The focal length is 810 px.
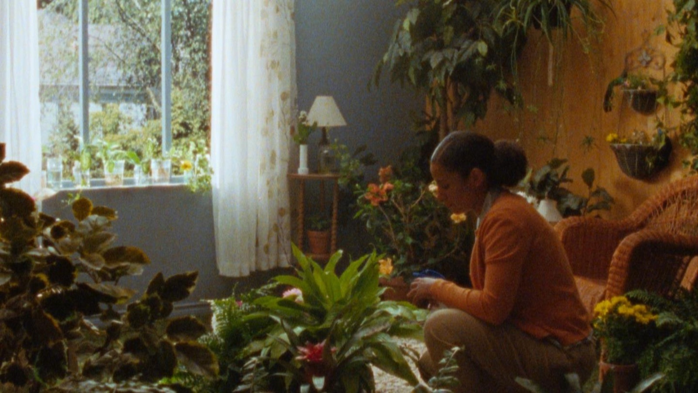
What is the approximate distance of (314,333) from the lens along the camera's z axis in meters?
2.39

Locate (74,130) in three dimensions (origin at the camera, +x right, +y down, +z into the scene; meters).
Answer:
(-1.58, -0.38, 4.64)

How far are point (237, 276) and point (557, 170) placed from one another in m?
2.03

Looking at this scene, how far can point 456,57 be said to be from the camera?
4617 mm

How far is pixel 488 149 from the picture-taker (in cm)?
233

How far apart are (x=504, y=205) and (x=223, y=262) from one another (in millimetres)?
2988

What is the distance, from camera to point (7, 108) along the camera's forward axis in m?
4.15

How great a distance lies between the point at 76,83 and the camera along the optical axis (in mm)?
4617

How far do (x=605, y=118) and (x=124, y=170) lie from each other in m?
2.76

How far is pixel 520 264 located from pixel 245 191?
2974 millimetres

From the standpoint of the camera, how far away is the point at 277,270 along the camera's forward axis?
531cm

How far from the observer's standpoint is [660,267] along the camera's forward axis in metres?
3.33

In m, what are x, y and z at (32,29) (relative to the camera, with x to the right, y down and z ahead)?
(-1.66, -0.87, 4.22)

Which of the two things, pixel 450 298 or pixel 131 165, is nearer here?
pixel 450 298

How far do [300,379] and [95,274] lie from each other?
42.6 inches

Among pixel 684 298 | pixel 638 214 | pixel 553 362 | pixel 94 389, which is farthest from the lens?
pixel 638 214

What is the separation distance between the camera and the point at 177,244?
4895mm

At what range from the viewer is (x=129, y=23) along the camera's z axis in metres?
4.76

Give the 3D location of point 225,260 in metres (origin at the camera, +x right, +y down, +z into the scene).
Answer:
(-0.76, 0.39, 4.96)

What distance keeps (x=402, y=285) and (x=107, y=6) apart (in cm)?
236

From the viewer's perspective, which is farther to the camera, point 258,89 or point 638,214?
point 258,89

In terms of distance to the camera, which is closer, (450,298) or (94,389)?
(94,389)

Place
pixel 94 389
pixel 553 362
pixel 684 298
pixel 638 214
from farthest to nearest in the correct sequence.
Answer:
pixel 638 214 > pixel 684 298 > pixel 553 362 > pixel 94 389
